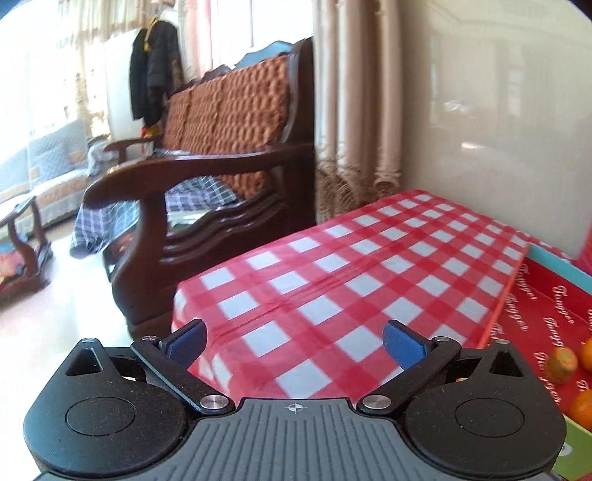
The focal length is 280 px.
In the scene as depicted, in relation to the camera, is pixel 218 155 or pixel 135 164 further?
pixel 218 155

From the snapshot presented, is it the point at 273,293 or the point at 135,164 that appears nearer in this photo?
the point at 273,293

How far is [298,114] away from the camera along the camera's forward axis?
2.197 feet

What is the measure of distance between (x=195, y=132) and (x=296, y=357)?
131.5cm

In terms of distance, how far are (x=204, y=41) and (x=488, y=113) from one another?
5.371 ft

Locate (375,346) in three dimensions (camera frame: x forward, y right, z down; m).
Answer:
(0.226, 0.070, 0.080)

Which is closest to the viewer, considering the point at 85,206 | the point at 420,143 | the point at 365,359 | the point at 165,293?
the point at 365,359

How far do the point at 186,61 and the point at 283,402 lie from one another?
203.1 centimetres

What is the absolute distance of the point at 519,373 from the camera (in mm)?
62

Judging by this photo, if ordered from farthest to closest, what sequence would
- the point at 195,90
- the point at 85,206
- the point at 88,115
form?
1. the point at 88,115
2. the point at 195,90
3. the point at 85,206

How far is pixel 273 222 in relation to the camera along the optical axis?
746 millimetres

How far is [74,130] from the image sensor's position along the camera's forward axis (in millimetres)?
1933

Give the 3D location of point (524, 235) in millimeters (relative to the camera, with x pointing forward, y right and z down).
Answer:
(392, 434, -38)

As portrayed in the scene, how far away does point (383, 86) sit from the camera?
0.50 meters

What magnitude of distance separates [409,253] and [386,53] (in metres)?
0.45

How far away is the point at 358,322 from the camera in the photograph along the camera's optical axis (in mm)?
252

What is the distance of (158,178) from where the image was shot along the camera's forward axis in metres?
0.49

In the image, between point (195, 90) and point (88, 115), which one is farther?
point (88, 115)

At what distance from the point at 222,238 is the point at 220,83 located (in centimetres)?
77.9

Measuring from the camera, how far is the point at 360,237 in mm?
387

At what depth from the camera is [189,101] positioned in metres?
1.33

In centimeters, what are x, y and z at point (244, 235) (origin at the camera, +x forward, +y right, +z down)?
(70.2, -13.0, -5.2)

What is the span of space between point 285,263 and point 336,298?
0.09 meters
